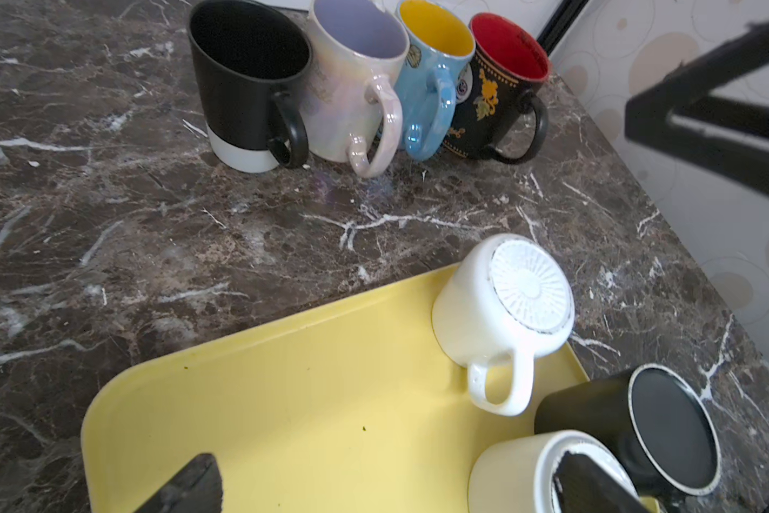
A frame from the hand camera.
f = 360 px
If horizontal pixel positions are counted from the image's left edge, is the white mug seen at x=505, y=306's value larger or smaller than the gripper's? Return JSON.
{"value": "larger"}
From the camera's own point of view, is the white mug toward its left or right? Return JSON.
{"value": "right"}
